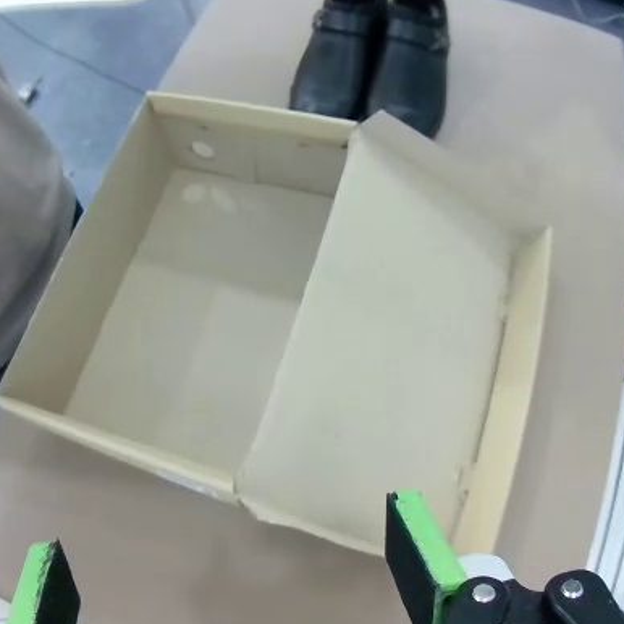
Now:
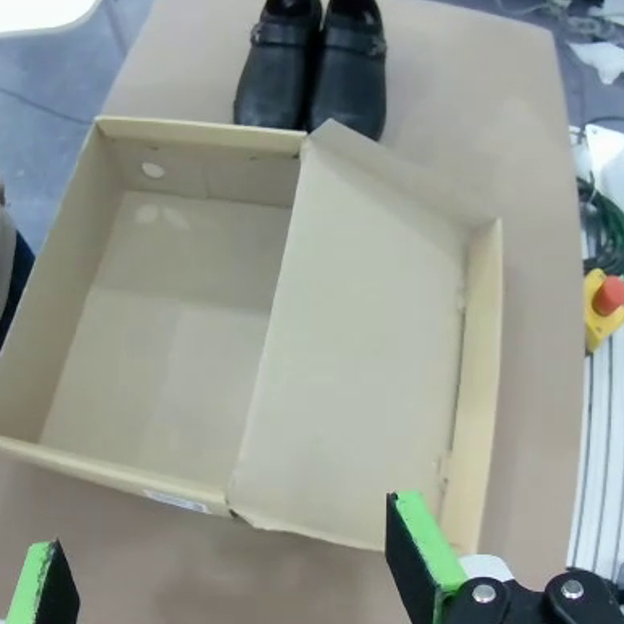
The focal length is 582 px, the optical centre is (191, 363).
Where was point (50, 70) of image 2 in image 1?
[121, 43]
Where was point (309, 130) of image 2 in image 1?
[361, 120]
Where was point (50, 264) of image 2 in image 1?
[89, 236]
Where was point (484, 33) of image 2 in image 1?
[551, 36]
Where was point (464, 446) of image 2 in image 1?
[489, 459]
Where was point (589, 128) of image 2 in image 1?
out of view
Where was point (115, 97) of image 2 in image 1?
[173, 74]
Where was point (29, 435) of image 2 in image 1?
[55, 405]
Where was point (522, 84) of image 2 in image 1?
[587, 92]
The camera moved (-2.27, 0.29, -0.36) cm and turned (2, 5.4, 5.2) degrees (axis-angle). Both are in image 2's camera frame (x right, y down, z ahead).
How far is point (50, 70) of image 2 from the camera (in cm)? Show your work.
Match in image 1: (121, 43)
Lens distortion: too large to triangulate
Depth ≈ 196.1 cm
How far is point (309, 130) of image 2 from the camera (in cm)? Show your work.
Match in image 1: (361, 120)
Lens distortion: too large to triangulate
Depth ≈ 58.6 cm
